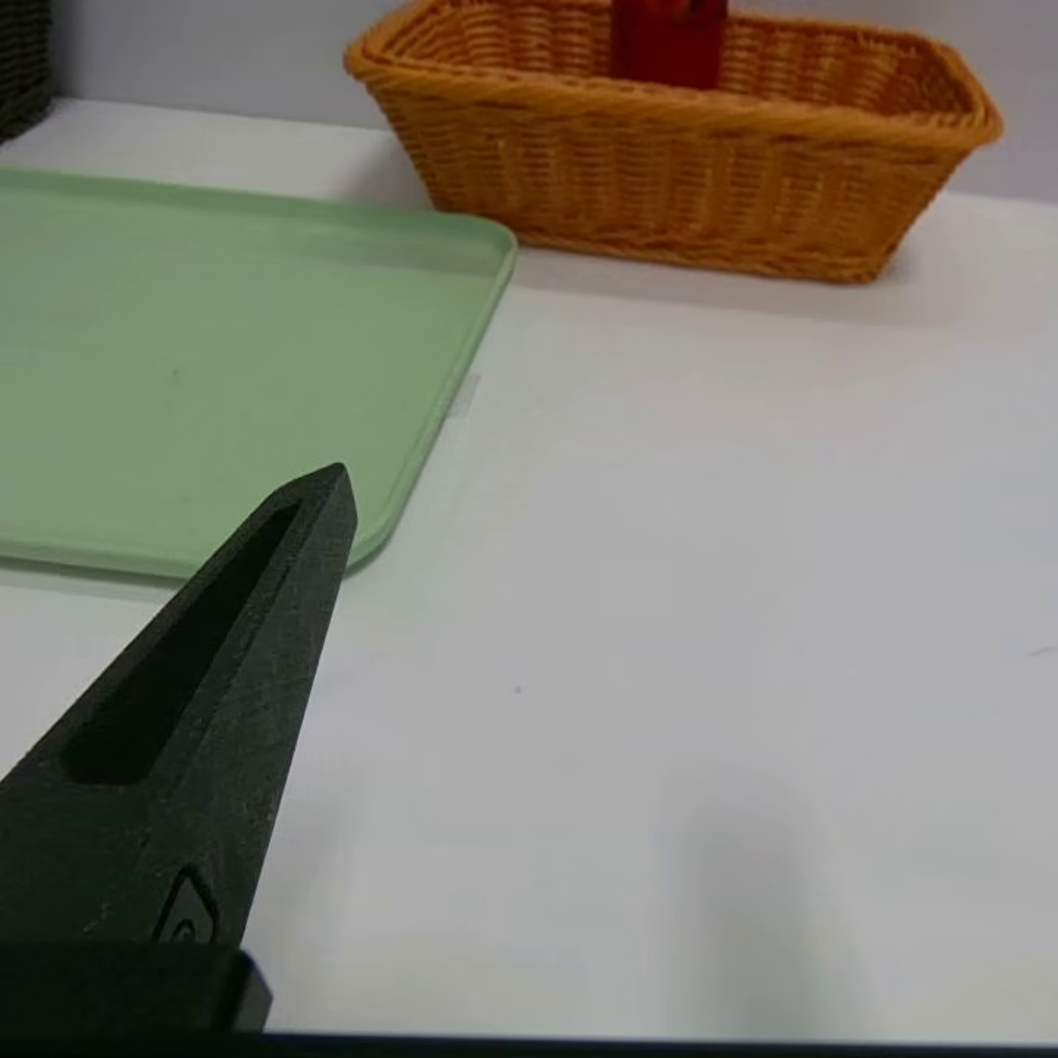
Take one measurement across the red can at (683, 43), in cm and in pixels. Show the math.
Physical size ≈ 5.4 cm
Edges: (611, 41), (723, 45)
Size in the image = √((723 − 611)² + (45 − 41)²) = 112 px
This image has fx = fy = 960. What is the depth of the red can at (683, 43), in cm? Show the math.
Distance = focal length × physical size / size in the image = 960 × 5.4 / 112 = 46.3 cm
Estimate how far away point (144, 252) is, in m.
0.429
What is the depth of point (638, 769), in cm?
23.6
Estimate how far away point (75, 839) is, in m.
0.067
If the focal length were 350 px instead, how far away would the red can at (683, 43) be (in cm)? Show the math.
Distance = focal length × physical size / size in the image = 350 × 5.4 / 112 = 16.9 cm
